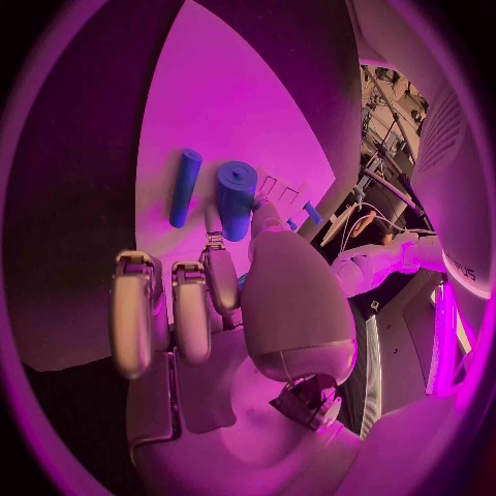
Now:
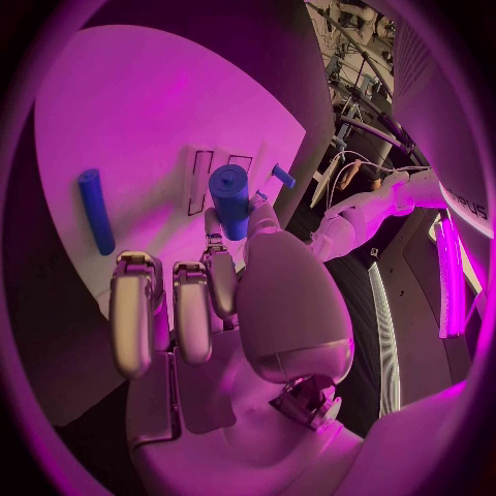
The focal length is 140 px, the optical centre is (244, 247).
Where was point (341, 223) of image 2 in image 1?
[352, 267]
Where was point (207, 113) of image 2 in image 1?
[278, 147]
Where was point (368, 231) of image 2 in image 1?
[374, 281]
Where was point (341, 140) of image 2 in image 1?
[361, 189]
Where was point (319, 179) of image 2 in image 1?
[334, 221]
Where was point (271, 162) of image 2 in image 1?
[305, 199]
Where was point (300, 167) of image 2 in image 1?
[323, 208]
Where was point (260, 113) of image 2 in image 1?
[309, 157]
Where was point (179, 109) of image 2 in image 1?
[263, 136]
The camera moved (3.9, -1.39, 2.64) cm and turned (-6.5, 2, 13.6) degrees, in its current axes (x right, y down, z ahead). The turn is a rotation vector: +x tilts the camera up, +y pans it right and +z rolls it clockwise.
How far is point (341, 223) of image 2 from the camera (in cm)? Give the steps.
In image 1: (352, 267)
Lens distortion: too large to triangulate
Depth ≈ 28.9 cm
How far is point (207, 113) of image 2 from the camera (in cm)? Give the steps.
In image 1: (278, 147)
Lens distortion: too large to triangulate
Depth ≈ 9.3 cm
